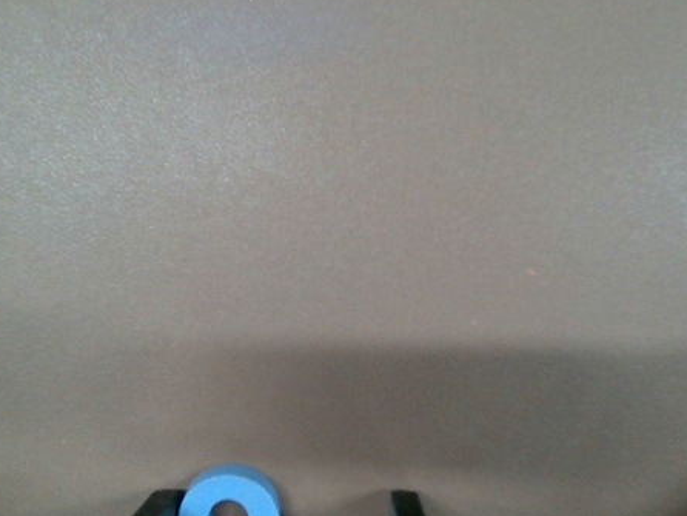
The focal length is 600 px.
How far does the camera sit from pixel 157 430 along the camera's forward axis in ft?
0.483

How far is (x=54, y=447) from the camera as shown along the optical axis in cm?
14.6

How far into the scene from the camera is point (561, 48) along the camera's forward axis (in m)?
0.154

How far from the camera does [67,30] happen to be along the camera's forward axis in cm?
14.8

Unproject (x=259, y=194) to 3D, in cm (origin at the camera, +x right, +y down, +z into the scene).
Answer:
(-2.1, -1.5, 15.0)

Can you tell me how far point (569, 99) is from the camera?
0.504ft

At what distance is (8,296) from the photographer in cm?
14.6

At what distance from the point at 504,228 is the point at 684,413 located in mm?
67

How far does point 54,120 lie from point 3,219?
1.09 inches

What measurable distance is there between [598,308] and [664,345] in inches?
0.79

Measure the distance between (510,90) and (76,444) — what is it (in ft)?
0.464

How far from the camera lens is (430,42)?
15.2 centimetres

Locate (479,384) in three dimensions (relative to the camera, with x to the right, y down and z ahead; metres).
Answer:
(0.035, 0.032, 0.151)

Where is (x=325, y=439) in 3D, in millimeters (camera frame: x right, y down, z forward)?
(-5, 46, 149)

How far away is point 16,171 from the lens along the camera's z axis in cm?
14.7

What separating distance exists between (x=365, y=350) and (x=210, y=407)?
0.042m

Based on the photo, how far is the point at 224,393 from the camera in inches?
5.83

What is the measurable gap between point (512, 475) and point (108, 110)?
13.8 cm
